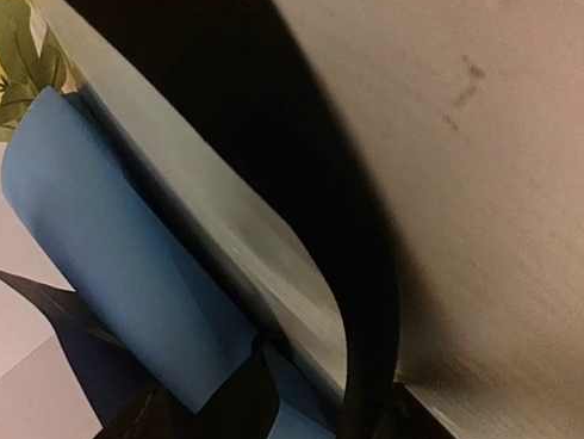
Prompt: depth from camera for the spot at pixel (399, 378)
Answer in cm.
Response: About 9.6 cm.

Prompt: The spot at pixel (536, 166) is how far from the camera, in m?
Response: About 0.029 m.

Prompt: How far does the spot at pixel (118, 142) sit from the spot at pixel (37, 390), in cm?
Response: About 84.2 cm.

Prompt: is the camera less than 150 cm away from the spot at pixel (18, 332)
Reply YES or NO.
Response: YES.

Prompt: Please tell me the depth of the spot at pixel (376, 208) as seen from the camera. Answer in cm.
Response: About 5.2 cm.

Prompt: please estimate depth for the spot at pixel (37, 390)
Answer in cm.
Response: About 72.7 cm.

